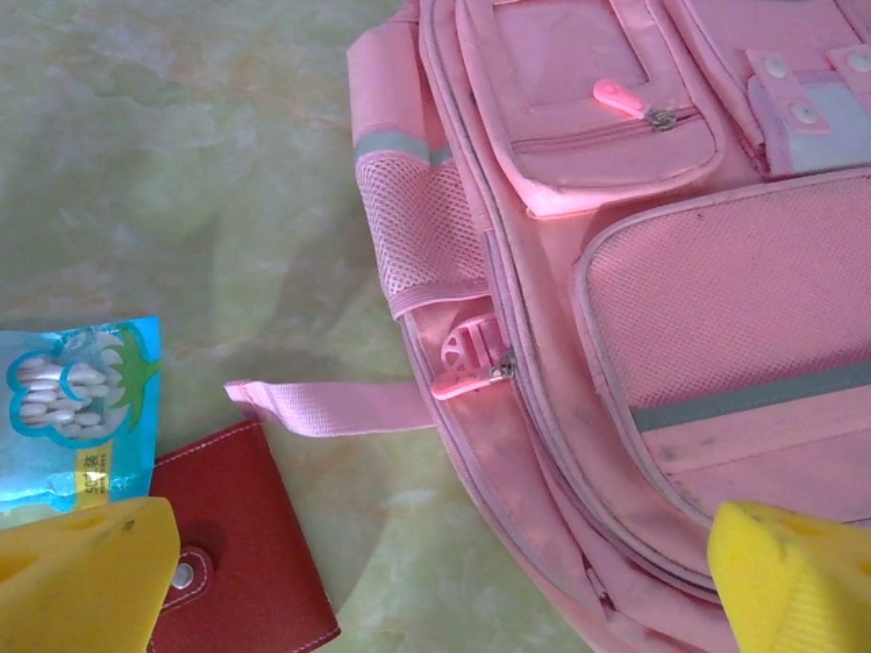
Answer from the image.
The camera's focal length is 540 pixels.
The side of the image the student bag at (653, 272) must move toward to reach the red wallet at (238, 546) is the left.
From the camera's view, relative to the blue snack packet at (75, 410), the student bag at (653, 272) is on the right.
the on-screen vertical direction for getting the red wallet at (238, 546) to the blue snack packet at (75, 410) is up
